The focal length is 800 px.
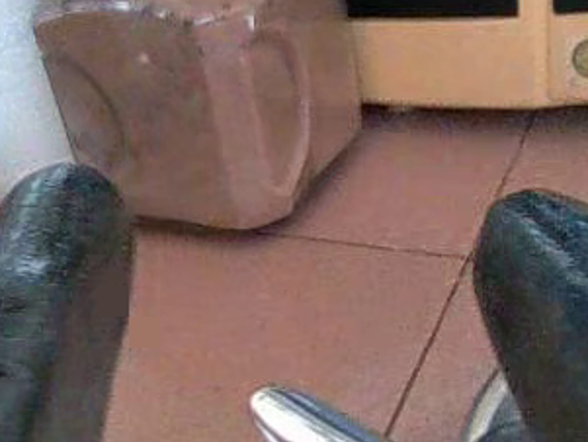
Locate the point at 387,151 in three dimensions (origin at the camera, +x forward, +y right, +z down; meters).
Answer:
(0.390, 0.046, -0.034)

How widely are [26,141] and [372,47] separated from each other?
0.176m

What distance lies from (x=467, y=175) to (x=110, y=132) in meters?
0.162

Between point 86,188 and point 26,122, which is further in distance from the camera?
point 26,122

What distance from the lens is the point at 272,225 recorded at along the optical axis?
0.354m

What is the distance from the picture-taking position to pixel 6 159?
38.7 centimetres

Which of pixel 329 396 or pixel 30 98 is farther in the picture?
pixel 30 98

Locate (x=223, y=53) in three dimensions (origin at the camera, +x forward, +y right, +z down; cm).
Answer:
(29.7, -2.7, -6.4)

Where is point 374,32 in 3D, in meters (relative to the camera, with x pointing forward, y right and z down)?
(0.378, 0.038, -0.091)

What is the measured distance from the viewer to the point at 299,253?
0.335 m

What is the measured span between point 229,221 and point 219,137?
0.041 metres

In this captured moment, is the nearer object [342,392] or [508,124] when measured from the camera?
[342,392]

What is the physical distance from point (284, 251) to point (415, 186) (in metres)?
0.071

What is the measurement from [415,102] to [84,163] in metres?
0.162

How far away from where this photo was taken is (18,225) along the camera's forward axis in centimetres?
8.2

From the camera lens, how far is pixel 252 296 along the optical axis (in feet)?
1.031

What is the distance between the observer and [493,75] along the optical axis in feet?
1.196

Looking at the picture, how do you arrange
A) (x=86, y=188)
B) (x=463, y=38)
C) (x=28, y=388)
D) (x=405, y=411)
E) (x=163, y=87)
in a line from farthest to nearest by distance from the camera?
(x=463, y=38)
(x=163, y=87)
(x=405, y=411)
(x=86, y=188)
(x=28, y=388)

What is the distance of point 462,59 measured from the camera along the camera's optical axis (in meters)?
0.367

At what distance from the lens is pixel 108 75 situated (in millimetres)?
321

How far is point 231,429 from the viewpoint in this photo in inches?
10.09

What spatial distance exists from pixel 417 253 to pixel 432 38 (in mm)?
109

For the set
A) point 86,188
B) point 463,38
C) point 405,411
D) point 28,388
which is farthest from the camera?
point 463,38
